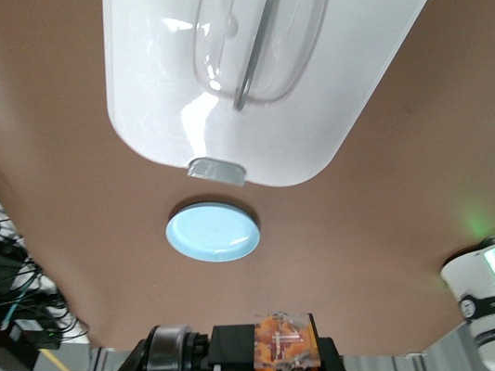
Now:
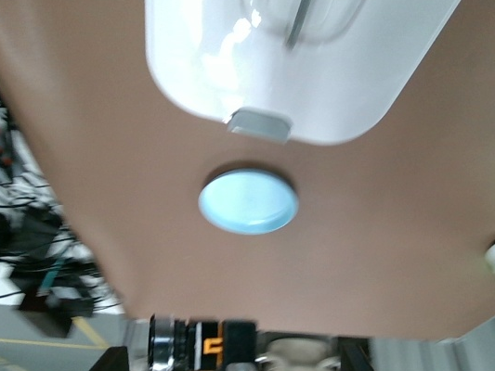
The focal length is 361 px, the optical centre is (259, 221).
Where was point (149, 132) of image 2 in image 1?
[114, 169]
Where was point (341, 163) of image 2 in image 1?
[300, 195]
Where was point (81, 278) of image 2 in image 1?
[46, 309]
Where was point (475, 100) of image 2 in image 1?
[417, 139]
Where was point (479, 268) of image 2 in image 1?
[435, 286]
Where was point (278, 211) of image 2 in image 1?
[243, 240]
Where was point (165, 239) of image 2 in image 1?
[133, 269]
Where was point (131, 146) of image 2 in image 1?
[96, 181]
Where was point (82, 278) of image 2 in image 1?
[47, 309]
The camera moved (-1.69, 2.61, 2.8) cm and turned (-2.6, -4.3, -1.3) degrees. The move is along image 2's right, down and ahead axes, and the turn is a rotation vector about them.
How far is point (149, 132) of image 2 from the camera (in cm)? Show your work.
Match in image 1: (114, 169)
Lens distortion: small
With the camera's turn undone = (114, 169) rotated by (2.6, 4.3, 1.3) degrees = (145, 151)
Parallax in y = 151 - 132 = 19 px
Pixels from centre = 151 - 221 = -70 px
Depth = (focal length * move down - pixels from centre * move ahead) / parallax = (361 * 2.61 - (-70) * 2.8) / 19 = (942.21 - (-196)) / 19 = 1138.21 / 19 = 59.9 cm
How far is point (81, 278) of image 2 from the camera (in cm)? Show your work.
Match in image 1: (46, 309)
Lens distortion: small
With the camera's turn undone = (46, 309) rotated by (2.6, 4.3, 1.3) degrees = (81, 284)
Parallax in y = 284 - 278 = 6 px, too small to triangulate
Estimated depth ≈ 103.9 cm
